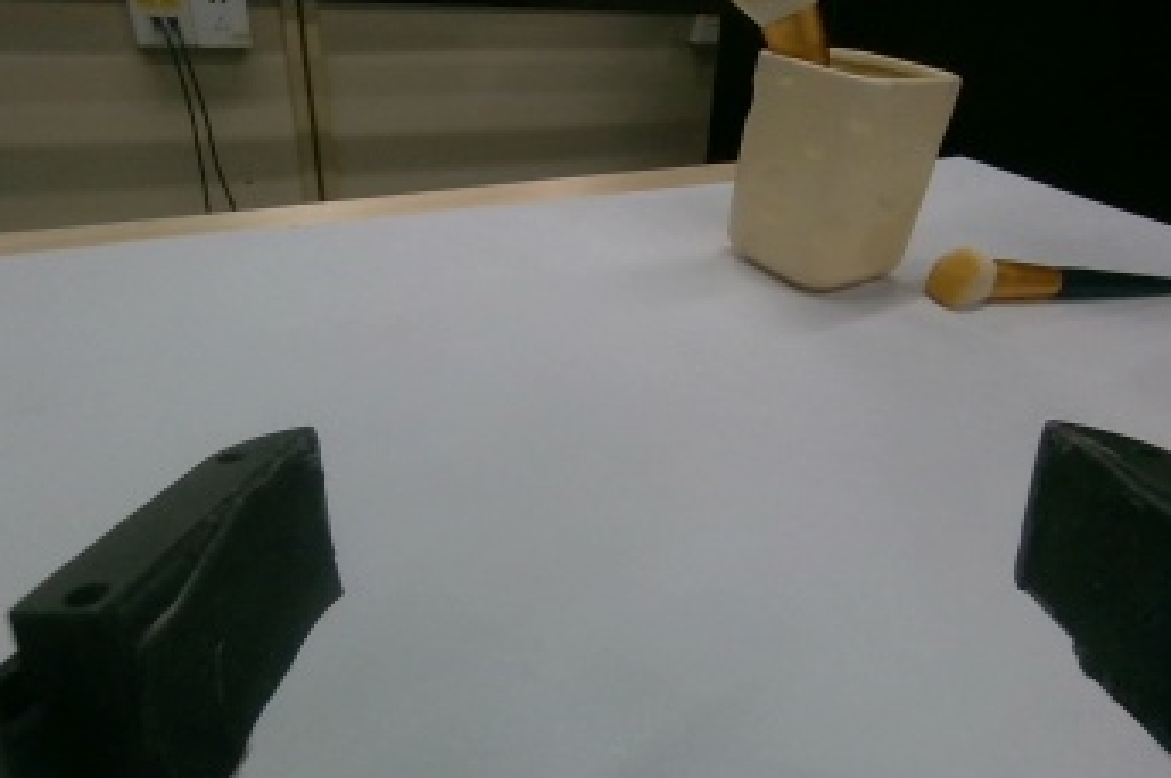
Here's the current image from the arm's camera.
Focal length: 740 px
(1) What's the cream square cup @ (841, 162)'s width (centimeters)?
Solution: The cream square cup @ (841, 162): about 9.5 centimeters.
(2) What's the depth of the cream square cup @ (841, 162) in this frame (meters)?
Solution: I'd estimate 0.353 meters.
